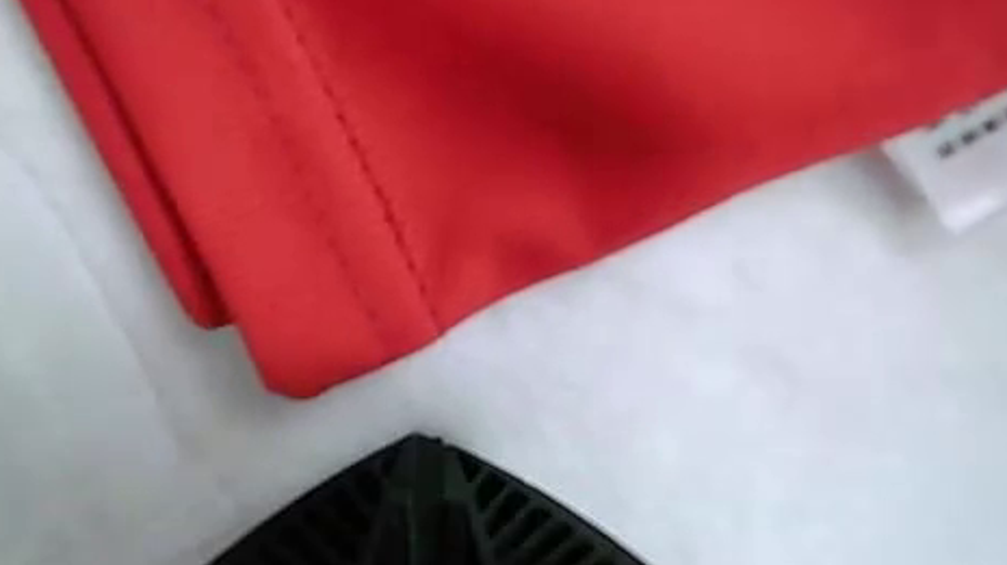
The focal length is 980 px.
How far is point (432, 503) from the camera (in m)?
0.113
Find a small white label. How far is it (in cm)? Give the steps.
Position in the image: (992, 152)
Edges: (962, 108), (1005, 206)
Size in pixels = √((1005 - 962)² + (206 - 108)²) = 107 px
Real size ≈ 1.3 cm
Distance = focal length × real size / size in pixels = 980 × 1.3 / 107 = 11.9 cm
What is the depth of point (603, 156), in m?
0.109
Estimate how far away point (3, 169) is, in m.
0.111
